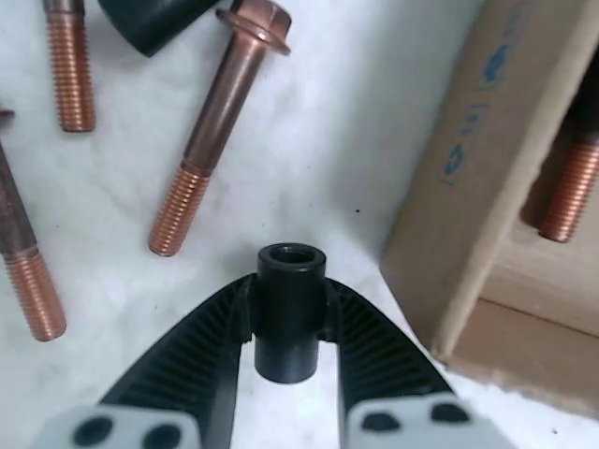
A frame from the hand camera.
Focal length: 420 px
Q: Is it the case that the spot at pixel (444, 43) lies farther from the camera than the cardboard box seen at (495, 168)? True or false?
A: True.
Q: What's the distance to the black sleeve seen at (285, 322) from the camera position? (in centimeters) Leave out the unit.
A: 11.5
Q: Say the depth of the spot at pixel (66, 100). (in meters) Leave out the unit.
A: 0.115
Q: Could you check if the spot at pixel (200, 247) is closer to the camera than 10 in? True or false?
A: True.
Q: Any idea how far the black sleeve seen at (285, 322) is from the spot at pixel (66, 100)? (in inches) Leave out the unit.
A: 3.3
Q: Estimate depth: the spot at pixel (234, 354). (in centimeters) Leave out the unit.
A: 10.2
